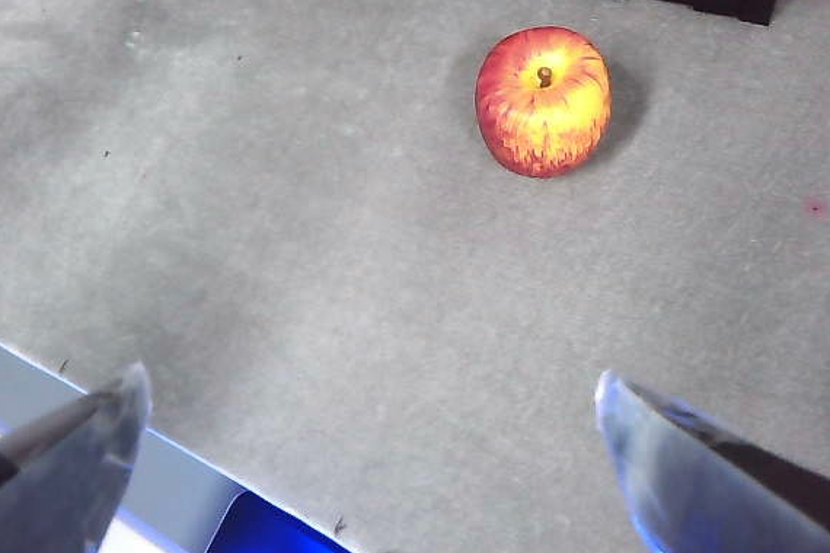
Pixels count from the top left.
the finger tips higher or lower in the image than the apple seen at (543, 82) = lower
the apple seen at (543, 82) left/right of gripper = right
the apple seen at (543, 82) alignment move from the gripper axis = 3.3 inches to the right; 1.5 inches up
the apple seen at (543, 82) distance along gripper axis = 9.1 inches
